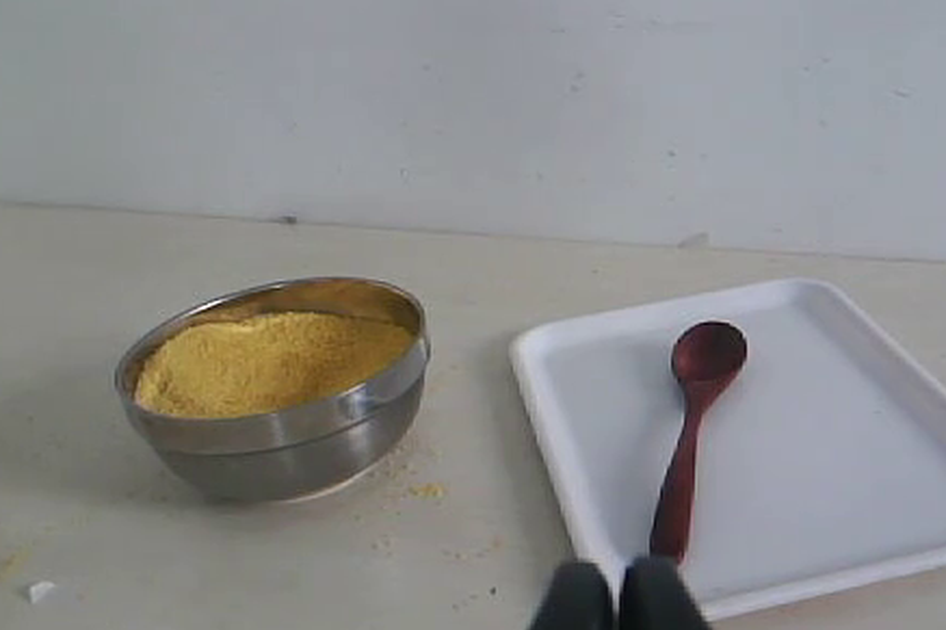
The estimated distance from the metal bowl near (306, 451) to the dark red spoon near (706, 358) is 21 centimetres.
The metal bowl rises 6 centimetres from the table.
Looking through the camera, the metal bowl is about 46 centimetres away.
